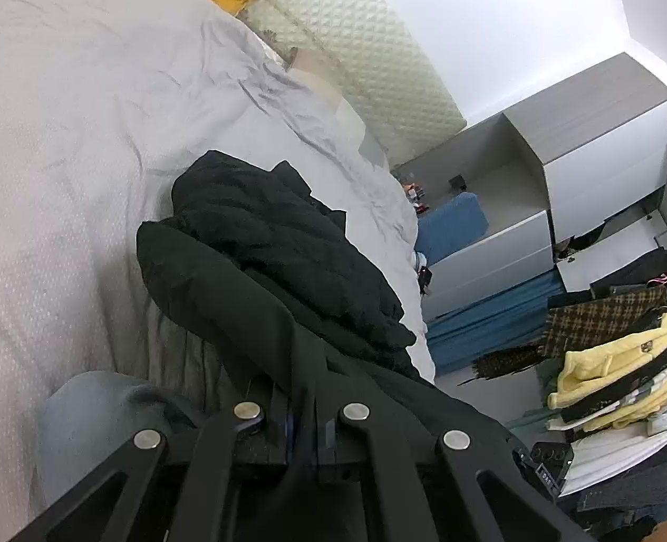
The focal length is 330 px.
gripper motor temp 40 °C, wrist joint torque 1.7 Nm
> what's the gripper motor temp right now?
The gripper motor is at 40 °C.
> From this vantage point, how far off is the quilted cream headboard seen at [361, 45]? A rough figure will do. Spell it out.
One thousand one hundred ninety-one millimetres.
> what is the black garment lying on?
It's lying on the bed with the light grey sheet.
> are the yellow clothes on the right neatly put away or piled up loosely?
They're piled up loosely with other clothes.
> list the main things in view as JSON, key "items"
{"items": ["black garment", "bed with light grey sheet", "quilted cream headboard", "grey and white cabinet", "blue curtain-like fabric", "pile of clothes", "gripper"]}
